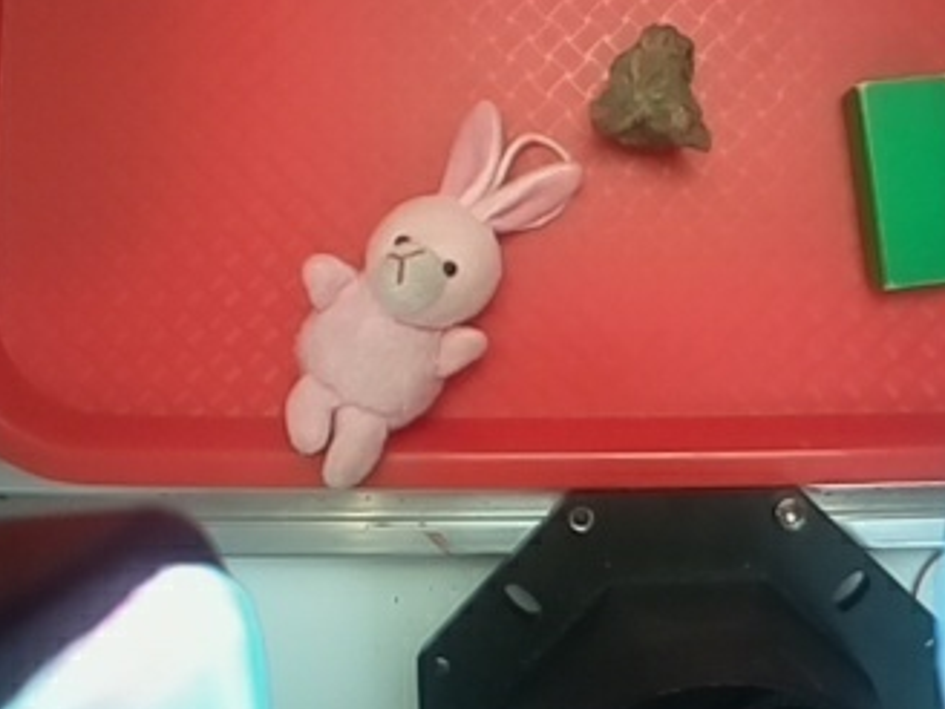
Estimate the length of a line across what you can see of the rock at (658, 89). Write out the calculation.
True span: about 2.5 cm
Endpoints: (600, 89), (692, 89)
Apparent span = 692 - 600 = 92 px
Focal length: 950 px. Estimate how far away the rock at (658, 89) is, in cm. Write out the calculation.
Depth = focal length * true span / apparent span = 950 * 2.5 / 92 = 25.8 cm
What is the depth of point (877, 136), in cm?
27.4
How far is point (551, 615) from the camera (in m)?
0.26
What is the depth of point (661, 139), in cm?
26.4
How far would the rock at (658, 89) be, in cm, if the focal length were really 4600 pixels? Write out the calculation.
Depth = focal length * true span / apparent span = 4600 * 2.5 / 92 = 125.0 cm
